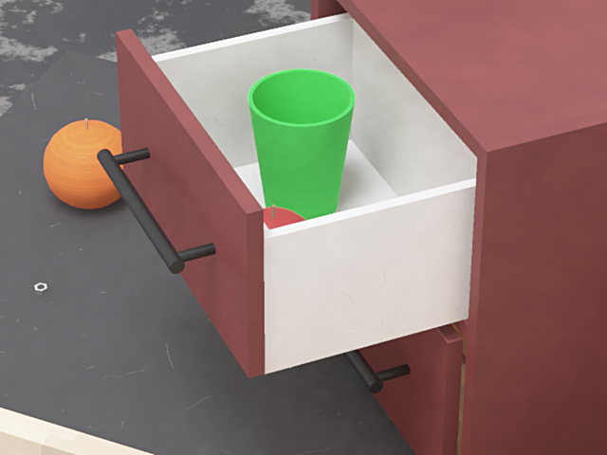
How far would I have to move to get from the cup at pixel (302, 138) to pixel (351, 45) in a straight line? About 0.4 feet
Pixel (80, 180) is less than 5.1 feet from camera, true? No
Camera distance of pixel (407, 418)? About 5.6 feet
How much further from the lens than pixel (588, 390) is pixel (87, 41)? About 6.5 feet
